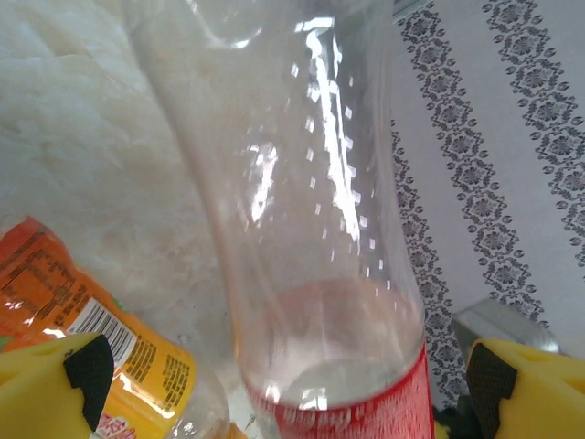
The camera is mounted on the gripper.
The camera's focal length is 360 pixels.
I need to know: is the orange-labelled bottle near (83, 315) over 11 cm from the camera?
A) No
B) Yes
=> B) Yes
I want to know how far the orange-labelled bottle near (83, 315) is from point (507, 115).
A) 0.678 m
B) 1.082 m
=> A) 0.678 m
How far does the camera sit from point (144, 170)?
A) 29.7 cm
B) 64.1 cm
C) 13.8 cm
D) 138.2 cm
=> A) 29.7 cm
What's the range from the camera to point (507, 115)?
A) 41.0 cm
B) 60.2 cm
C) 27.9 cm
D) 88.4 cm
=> B) 60.2 cm
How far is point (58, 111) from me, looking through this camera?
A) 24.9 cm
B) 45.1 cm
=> A) 24.9 cm
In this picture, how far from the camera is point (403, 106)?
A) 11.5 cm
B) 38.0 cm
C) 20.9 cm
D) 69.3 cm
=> D) 69.3 cm
